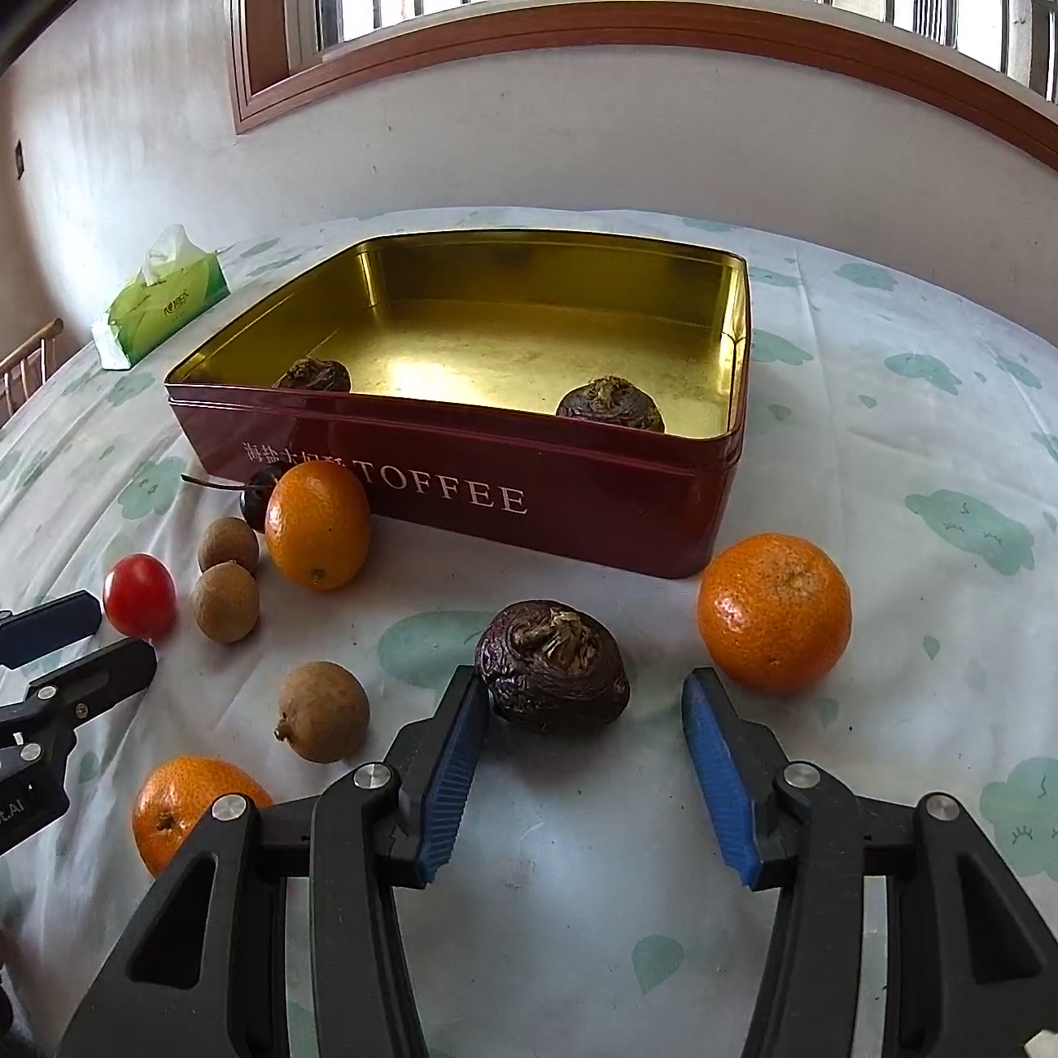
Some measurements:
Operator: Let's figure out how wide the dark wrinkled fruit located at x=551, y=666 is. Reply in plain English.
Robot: The dark wrinkled fruit located at x=551, y=666 has a width of 0.034 m.
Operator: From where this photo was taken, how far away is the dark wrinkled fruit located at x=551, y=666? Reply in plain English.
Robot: Seen from the camera, the dark wrinkled fruit located at x=551, y=666 lies at a depth of 0.108 m.
